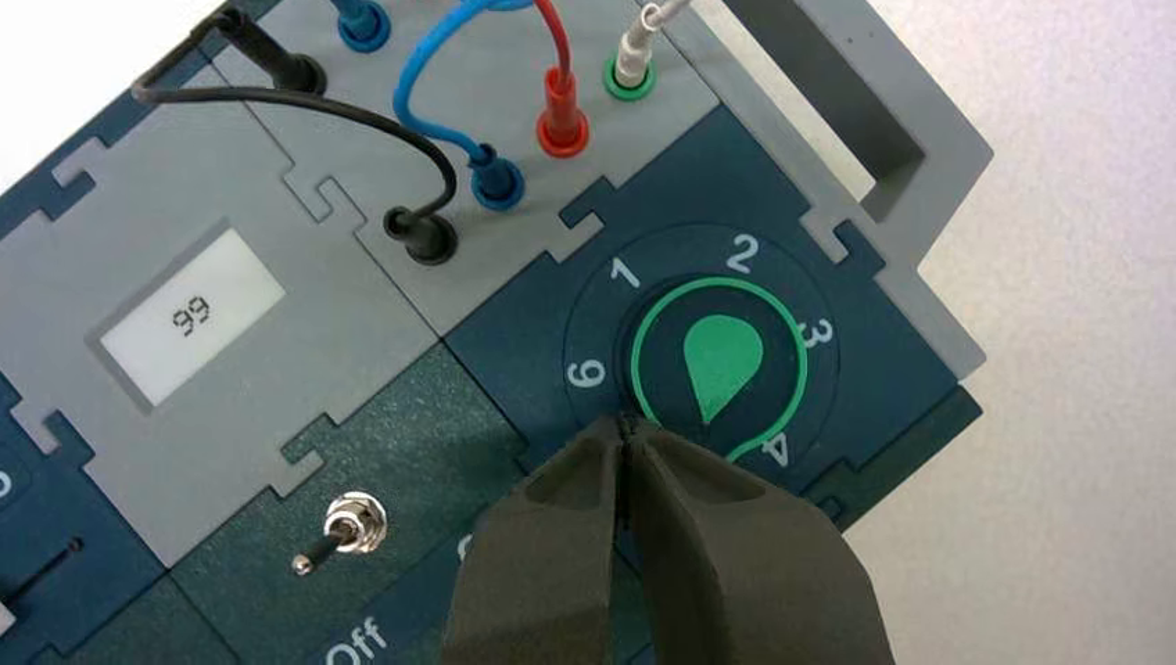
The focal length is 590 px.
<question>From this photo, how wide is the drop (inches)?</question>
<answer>Roughly 0.7 inches.</answer>
